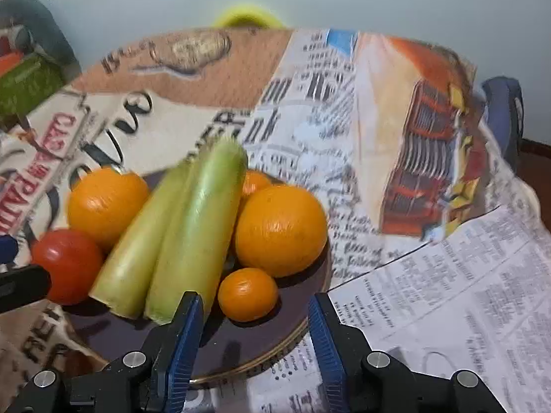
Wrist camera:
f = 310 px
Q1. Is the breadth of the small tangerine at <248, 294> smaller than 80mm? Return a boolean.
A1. true

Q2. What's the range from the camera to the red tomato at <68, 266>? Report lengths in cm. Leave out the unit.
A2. 15.6

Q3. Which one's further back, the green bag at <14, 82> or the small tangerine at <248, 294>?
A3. green bag

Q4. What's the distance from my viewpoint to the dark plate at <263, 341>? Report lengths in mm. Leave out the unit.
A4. 160

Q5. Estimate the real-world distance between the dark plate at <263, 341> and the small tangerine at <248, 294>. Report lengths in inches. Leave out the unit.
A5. 1.1

